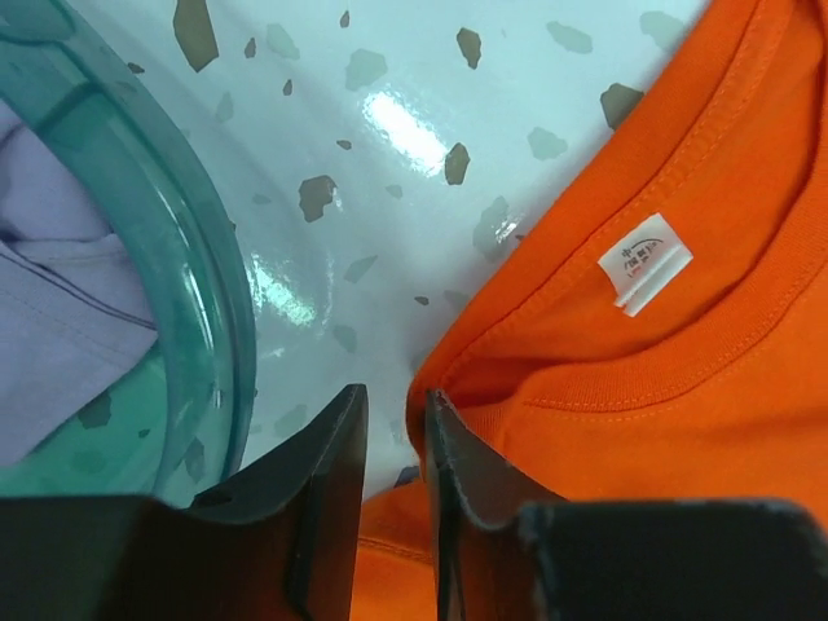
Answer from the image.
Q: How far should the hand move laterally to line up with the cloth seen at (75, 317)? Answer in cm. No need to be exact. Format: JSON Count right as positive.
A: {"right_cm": -10}
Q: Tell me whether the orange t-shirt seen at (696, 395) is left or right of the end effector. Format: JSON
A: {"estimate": "right"}
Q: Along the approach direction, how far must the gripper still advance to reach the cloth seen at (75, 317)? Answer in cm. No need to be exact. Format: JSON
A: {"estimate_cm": 3}
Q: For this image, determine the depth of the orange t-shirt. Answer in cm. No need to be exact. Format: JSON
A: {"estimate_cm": 18}
